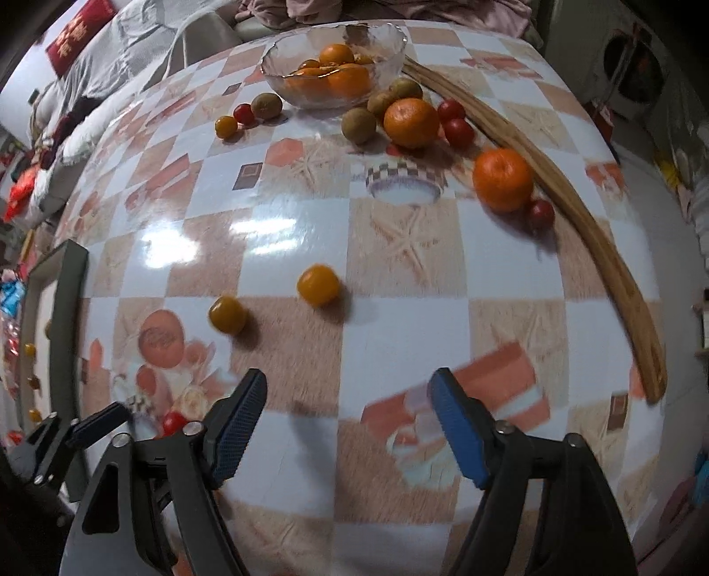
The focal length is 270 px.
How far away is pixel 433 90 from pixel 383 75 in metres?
0.060

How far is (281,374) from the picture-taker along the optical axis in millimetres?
140

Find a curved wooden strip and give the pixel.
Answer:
(598, 248)

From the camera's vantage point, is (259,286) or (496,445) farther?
(259,286)

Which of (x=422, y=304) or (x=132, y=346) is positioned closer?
(x=422, y=304)

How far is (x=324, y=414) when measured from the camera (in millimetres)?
132

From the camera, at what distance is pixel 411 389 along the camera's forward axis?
0.129m

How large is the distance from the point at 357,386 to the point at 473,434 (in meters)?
0.071

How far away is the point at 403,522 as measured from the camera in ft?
0.362

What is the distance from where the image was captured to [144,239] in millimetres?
185

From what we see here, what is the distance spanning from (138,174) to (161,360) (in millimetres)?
227

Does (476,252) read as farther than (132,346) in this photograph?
No

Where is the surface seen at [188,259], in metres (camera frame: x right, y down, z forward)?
(-0.114, -0.031, 0.170)

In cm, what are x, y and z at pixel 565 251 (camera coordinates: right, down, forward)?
(13.9, -3.2, 13.1)

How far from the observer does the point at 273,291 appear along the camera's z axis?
0.502 ft

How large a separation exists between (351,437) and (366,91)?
23.1cm

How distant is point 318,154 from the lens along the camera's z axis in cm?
17.5

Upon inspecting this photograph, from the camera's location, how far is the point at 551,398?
0.372 ft
